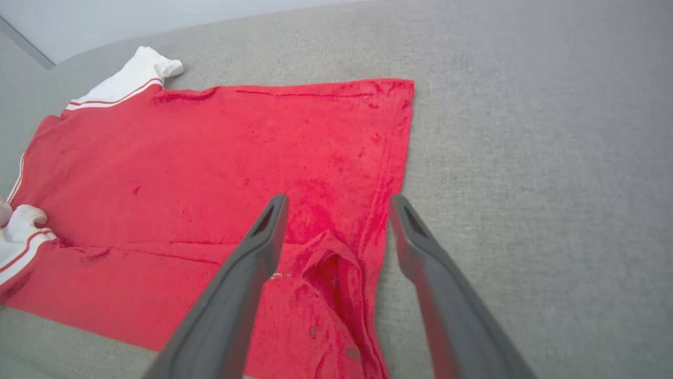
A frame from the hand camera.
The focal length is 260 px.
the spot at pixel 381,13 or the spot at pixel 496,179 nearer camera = the spot at pixel 496,179
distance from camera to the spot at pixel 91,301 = 8 in
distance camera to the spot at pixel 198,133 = 10 in
